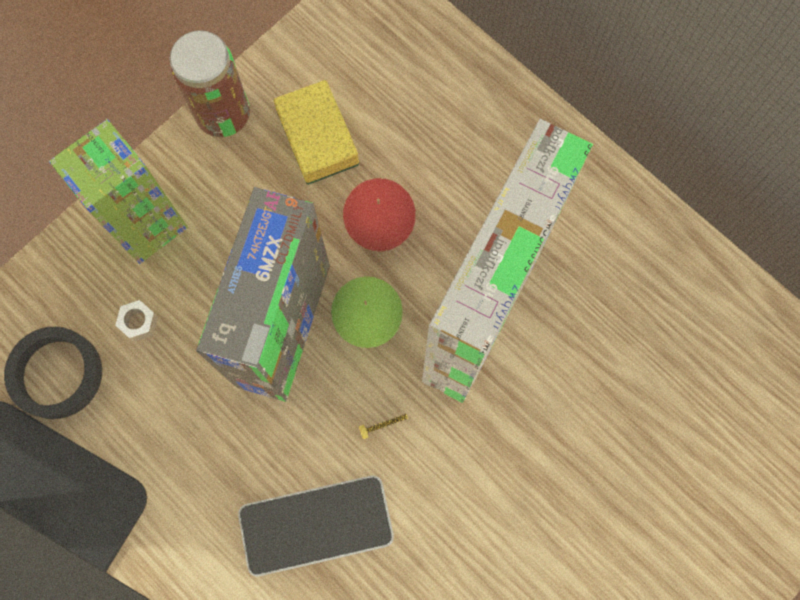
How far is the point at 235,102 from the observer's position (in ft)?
3.44

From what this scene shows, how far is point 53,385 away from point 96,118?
1.01 metres

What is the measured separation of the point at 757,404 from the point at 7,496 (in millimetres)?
834

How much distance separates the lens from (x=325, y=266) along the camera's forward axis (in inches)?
40.85

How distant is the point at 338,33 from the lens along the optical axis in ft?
3.76

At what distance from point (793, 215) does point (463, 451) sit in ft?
1.65

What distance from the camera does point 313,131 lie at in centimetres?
107.6

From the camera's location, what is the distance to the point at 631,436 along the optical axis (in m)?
1.02

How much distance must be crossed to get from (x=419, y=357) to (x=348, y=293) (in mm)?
118

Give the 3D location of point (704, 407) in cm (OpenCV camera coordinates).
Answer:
(34.2, 12.1, 102.8)

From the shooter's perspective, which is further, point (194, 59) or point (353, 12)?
point (353, 12)

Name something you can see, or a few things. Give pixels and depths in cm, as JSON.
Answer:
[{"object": "box", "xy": [501, 259], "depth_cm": 77.2}]

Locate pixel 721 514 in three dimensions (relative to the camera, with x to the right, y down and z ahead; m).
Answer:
(0.351, 0.234, 0.998)

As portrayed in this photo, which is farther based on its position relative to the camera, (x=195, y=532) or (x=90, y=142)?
(x=195, y=532)

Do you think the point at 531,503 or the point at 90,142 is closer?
the point at 90,142

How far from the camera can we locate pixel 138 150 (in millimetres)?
1108

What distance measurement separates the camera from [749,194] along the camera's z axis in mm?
1157

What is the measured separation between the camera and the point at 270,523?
38.95 inches
